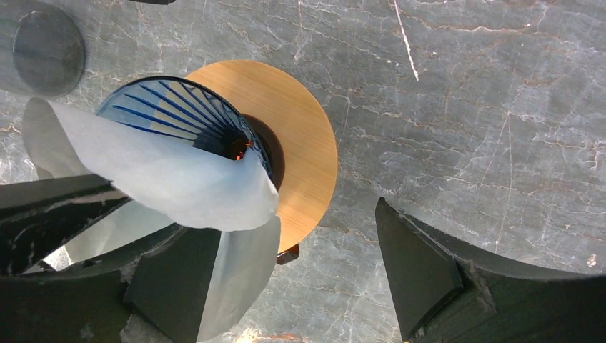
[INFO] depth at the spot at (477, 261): 76 millimetres.
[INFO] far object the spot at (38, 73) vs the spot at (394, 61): The spot at (38, 73).
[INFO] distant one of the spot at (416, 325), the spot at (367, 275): The spot at (367, 275).
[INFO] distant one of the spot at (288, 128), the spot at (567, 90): The spot at (567, 90).
